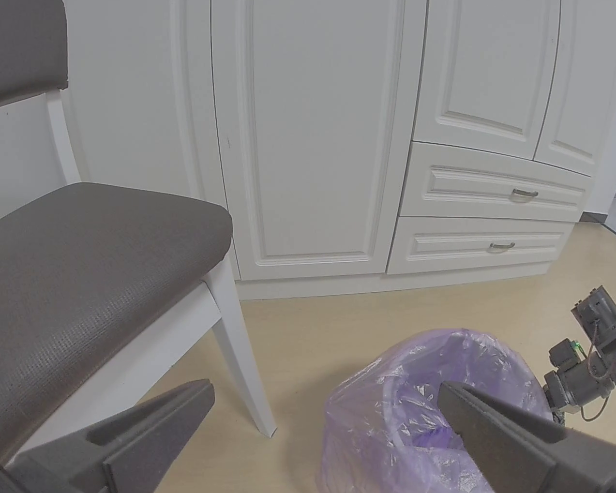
At what distance from the camera does the spot at pixel [366, 395] appear (cm)?
Approximately 25.3 centimeters

What's the camera depth reading for the spot at pixel [377, 366] (cm)?
Approximately 28.7 centimeters

How much is the distance from the spot at pixel [414, 424] to the spot at pixel [366, 395] (cm)?
Approximately 9.1 centimeters

Say whether the spot at pixel [290, 455] is located less than 26 centimeters from the camera that shot this. (yes/no)
No

